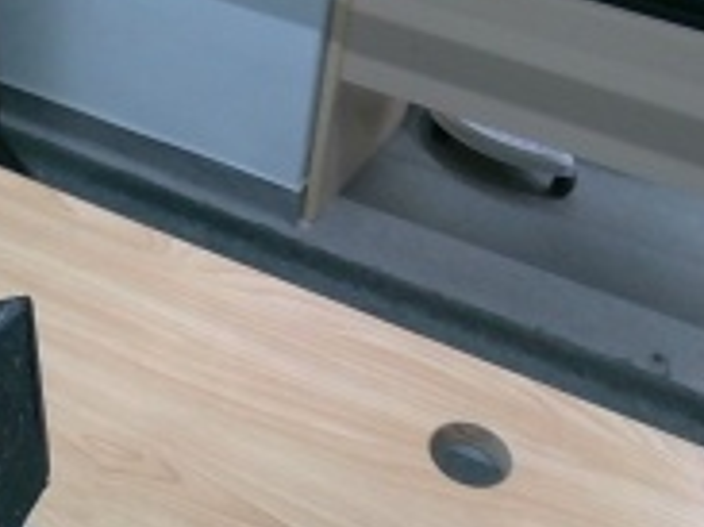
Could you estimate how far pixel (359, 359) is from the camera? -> Looks like 0.53 m.
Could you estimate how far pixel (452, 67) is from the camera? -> Looks like 1.44 m.
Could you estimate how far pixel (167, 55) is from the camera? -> Looks like 1.64 m.
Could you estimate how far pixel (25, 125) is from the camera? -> Looks like 1.81 m.
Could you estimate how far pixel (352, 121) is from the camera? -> Looks like 1.72 m.
